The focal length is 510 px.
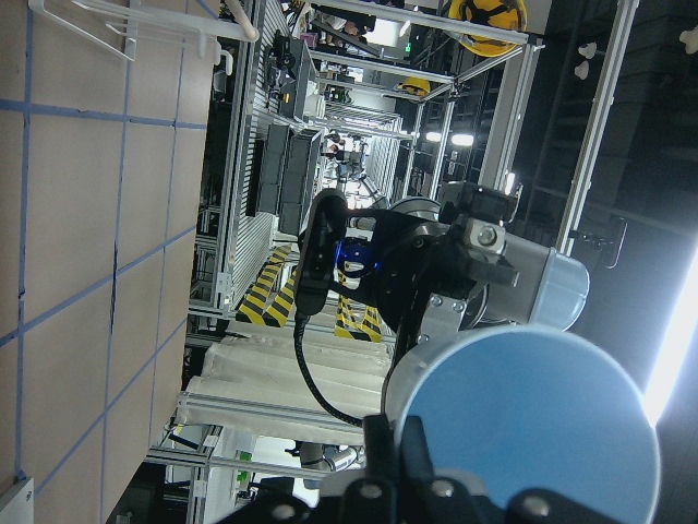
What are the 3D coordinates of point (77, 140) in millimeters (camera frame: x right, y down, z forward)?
(-335, -151, 618)

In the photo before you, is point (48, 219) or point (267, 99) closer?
point (48, 219)

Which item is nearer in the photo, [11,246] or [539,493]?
[539,493]

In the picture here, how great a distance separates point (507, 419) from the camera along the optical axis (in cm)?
19.5

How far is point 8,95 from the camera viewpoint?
47.5cm

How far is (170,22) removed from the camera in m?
0.578

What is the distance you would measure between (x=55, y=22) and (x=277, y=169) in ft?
5.139

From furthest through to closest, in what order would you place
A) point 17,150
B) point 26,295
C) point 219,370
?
1. point 219,370
2. point 26,295
3. point 17,150

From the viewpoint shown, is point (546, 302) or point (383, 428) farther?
point (546, 302)

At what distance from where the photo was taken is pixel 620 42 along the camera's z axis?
3.928ft

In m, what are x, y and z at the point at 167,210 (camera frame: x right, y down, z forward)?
(-0.368, -0.107, 1.008)

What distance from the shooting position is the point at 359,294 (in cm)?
32.8

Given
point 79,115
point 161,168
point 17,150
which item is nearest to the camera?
point 17,150

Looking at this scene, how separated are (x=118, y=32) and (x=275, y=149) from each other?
1454 mm

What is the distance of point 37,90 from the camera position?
51.9 centimetres

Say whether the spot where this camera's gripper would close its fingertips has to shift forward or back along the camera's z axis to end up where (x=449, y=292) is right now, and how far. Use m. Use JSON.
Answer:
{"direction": "forward", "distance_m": 0.105}

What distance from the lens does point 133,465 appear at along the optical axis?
1.059 meters

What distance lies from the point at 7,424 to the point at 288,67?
6.239ft

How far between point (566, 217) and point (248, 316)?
4.069 feet

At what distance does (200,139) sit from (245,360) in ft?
6.150

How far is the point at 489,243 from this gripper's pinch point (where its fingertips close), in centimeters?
11.6

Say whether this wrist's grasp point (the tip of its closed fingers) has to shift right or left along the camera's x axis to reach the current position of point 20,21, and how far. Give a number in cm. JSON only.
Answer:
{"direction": "left", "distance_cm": 32.5}

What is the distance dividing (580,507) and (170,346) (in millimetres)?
1194

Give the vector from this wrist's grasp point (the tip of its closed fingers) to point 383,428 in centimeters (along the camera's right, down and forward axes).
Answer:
(-0.3, -1.0, -1.3)

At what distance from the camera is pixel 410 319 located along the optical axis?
0.900ft

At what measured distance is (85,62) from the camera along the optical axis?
603 millimetres

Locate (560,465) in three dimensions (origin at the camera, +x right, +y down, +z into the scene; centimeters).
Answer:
(7.6, 7.4, 18.5)
